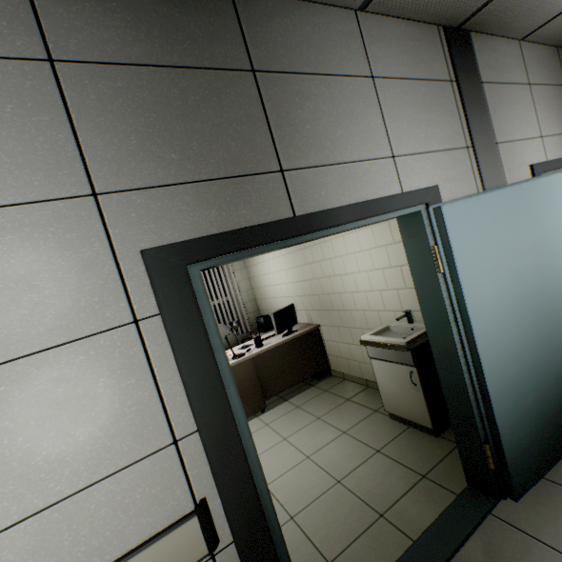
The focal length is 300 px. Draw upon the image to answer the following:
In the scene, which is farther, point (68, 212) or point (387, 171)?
point (387, 171)

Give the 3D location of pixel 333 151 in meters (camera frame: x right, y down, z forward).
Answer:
(0.29, -0.70, 1.66)

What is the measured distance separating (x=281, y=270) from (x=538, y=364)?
3808 millimetres

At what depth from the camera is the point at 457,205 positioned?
6.41 feet

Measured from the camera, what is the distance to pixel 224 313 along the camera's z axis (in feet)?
20.7

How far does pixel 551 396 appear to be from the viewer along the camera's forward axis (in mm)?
2231

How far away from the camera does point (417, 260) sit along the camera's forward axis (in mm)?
2076

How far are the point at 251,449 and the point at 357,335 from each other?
3042mm

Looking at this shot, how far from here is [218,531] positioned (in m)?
1.22

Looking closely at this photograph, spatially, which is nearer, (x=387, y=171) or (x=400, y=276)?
(x=387, y=171)

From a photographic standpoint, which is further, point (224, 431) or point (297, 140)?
point (297, 140)

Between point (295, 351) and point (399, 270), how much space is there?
2.16 m

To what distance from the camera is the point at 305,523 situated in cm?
236

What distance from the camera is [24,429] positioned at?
0.97 metres

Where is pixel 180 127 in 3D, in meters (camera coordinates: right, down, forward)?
(-0.42, -0.65, 1.28)

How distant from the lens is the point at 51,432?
1.00 m

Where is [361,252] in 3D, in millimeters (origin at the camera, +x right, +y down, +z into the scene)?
(959, -332, 3626)

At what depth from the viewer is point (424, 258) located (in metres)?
2.03

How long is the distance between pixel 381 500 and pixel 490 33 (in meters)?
3.83

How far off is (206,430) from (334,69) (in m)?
1.94

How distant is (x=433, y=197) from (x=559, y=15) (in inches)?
85.3

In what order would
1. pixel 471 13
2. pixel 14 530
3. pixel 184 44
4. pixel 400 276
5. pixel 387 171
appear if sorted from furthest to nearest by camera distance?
pixel 400 276 → pixel 471 13 → pixel 387 171 → pixel 184 44 → pixel 14 530

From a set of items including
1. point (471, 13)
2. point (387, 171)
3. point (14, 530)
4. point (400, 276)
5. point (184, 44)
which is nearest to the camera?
point (14, 530)
